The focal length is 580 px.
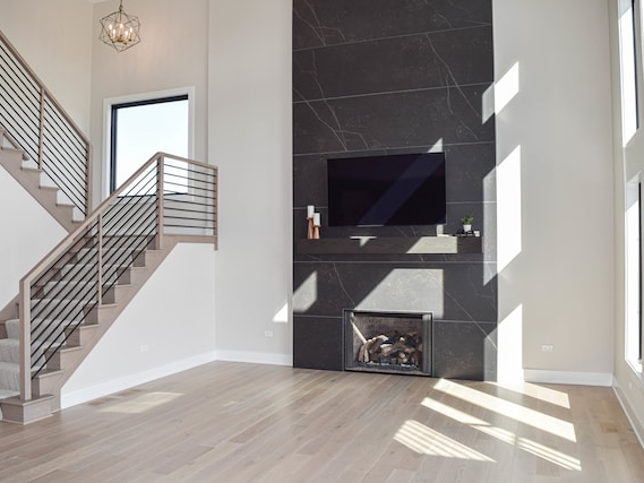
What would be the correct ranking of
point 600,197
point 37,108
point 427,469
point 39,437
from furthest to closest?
point 37,108 → point 600,197 → point 39,437 → point 427,469

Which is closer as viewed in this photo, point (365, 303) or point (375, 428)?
point (375, 428)

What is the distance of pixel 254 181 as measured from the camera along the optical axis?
7402mm

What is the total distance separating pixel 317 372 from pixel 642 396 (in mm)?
3485

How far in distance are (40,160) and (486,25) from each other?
17.2ft

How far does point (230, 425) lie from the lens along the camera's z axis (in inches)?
181

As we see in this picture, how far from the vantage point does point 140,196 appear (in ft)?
26.4

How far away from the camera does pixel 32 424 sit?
183 inches

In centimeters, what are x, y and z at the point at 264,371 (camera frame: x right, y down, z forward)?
(-68, 152, 674)

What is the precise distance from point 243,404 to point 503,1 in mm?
4998

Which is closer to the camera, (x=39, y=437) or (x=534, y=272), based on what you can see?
(x=39, y=437)

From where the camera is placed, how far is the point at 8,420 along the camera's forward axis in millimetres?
4729

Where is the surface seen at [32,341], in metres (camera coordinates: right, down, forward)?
(-2.76, 0.95, 5.48)

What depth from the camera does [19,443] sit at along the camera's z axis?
13.6 ft

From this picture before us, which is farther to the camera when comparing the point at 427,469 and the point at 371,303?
the point at 371,303

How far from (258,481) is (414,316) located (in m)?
3.36

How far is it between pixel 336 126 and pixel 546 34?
247 centimetres

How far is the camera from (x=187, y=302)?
695cm

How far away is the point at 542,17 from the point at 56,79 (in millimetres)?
6458

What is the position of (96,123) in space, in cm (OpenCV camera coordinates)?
(-337, -176, 861)

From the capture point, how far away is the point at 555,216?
6036 mm

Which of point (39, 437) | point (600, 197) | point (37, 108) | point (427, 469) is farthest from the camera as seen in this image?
point (37, 108)

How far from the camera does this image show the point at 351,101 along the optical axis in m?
6.85
